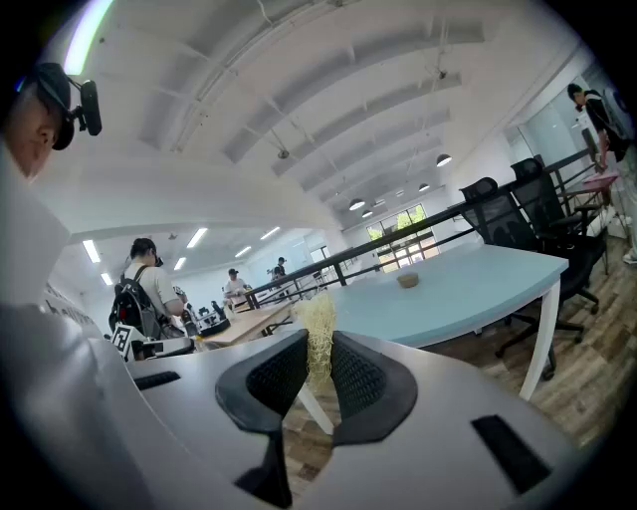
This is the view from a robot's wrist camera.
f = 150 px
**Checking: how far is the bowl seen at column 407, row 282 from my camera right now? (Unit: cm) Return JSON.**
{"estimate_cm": 65.2}

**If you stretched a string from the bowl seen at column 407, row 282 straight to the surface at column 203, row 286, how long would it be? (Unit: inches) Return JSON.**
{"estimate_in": 260.8}

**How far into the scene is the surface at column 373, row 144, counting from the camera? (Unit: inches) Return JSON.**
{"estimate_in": 153.6}

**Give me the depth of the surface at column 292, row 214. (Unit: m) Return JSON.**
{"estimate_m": 4.154}

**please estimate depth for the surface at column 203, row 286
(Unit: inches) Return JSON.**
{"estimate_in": 194.6}

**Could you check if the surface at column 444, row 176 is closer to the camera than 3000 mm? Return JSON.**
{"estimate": false}

